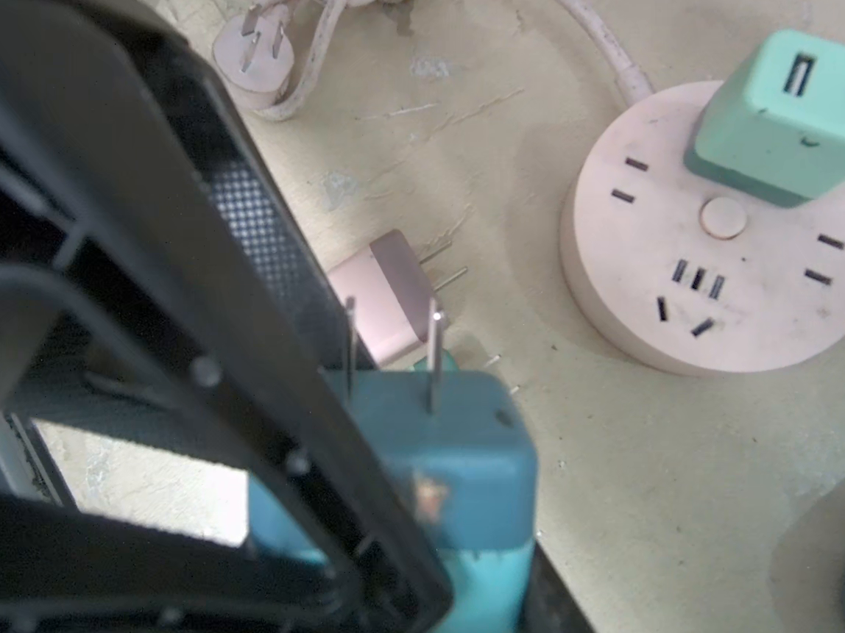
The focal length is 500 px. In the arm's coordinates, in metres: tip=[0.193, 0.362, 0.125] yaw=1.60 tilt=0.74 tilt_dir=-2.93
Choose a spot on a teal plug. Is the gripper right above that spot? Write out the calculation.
Teal plug: at (452, 445)
Going straight down, the gripper lands at: (426, 482)
Error right in the image ≈ 0.015 m
Error up in the image ≈ 0.022 m
Image right, in the arm's axes = (cos(yaw), sin(yaw)) = (cos(1.60), sin(1.60)) = (-0.029, 1.000)
Image up, in the arm's axes = (-sin(yaw), cos(yaw)) = (-1.000, -0.029)
Move = error right · image right + error up · image up = 0.015 · (-0.029, 1.000) + 0.022 · (-1.000, -0.029) = (-0.022, 0.014) m
New position = tip + move = (0.193, 0.362) + (-0.022, 0.014) = (0.171, 0.376) m
Length of the move = √((-0.022)² + 0.014²) = 0.026 m
Lined up (within 0.02 m)? 0.026 ≥ 0.02, so no
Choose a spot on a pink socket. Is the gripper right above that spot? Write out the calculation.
Pink socket: at (759, 306)
Going straight down, the gripper lands at: (426, 482)
Error right in the image ≈ 0.116 m
Error up in the image ≈ 0.058 m
Image right, in the arm's axes = (cos(yaw), sin(yaw)) = (cos(1.60), sin(1.60)) = (-0.029, 1.000)
Image up, in the arm's axes = (-sin(yaw), cos(yaw)) = (-1.000, -0.029)
Move = error right · image right + error up · image up = 0.116 · (-0.029, 1.000) + 0.058 · (-1.000, -0.029) = (-0.061, 0.114) m
New position = tip + move = (0.193, 0.362) + (-0.061, 0.114) = (0.132, 0.476) m
Length of the move = √((-0.061)² + 0.114²) = 0.129 m
Lined up (within 0.02 m)? 0.129 ≥ 0.02, so no
